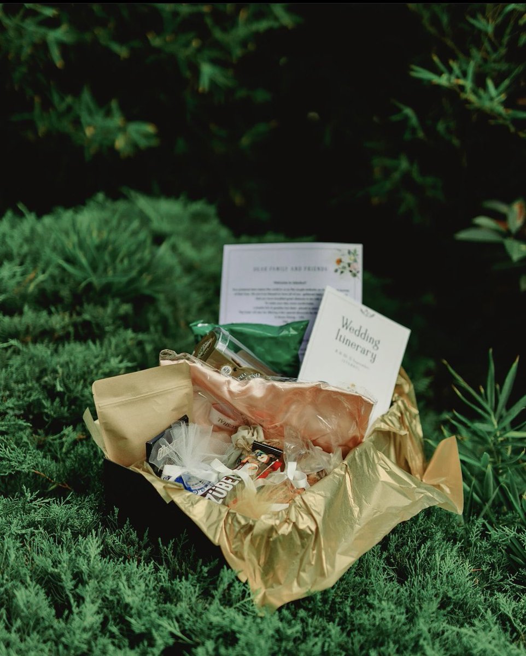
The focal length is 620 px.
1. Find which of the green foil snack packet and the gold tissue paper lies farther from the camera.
The green foil snack packet
